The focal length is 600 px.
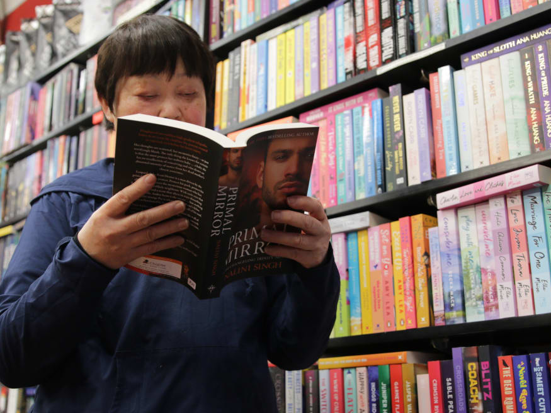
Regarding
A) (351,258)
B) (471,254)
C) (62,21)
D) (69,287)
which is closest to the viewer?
(69,287)

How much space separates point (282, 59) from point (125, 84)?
826mm

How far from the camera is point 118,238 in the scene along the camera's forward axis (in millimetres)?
761

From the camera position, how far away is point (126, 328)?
88cm

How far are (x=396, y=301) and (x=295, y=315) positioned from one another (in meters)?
0.51

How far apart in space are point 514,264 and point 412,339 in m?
0.29

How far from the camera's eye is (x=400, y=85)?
1.50m

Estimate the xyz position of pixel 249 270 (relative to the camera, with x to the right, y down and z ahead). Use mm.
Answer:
(-37, 92, 866)

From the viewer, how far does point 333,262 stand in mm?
938

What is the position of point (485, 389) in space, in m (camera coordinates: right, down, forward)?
(0.41, 0.36, 1.16)

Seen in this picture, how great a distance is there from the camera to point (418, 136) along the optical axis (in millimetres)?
1423

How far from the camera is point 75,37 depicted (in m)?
2.77

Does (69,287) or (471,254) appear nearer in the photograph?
(69,287)

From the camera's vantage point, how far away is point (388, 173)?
4.81ft

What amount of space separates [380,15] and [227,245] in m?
0.99

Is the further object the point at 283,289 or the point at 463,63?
the point at 463,63

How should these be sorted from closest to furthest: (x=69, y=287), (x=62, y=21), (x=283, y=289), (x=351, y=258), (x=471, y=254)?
(x=69, y=287)
(x=283, y=289)
(x=471, y=254)
(x=351, y=258)
(x=62, y=21)

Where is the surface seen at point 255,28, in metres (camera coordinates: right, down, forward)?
(-0.06, -0.57, 1.90)

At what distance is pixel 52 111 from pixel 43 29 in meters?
0.48

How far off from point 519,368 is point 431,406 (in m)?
0.21

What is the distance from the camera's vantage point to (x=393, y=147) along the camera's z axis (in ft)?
4.81

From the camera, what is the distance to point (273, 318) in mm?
1006

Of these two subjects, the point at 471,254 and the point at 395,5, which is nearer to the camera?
the point at 471,254
